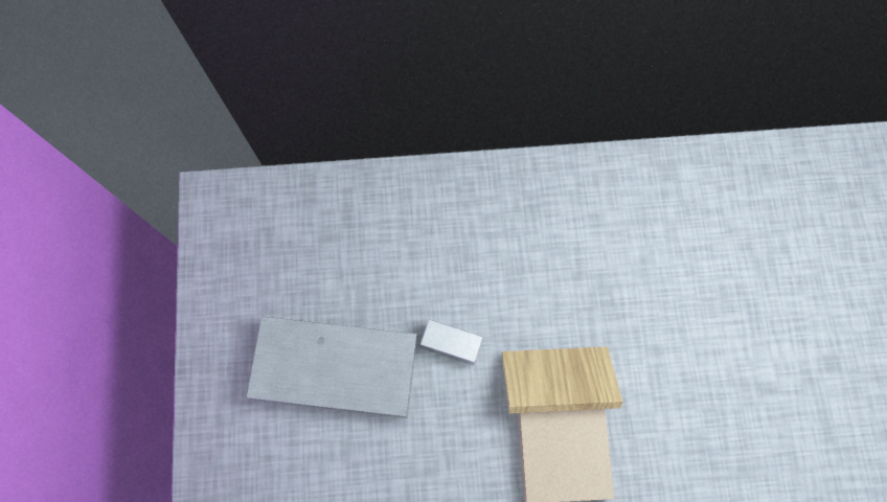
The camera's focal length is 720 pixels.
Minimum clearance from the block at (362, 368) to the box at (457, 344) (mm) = 5 mm
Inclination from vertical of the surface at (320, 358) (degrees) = 90°
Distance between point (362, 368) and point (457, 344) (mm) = 100 mm
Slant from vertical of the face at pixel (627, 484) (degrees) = 90°
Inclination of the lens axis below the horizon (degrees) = 74°
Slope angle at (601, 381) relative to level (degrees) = 32°
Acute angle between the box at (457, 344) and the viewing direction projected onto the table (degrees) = 72°
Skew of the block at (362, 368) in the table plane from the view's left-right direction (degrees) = 6°
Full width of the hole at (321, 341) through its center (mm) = 8 mm
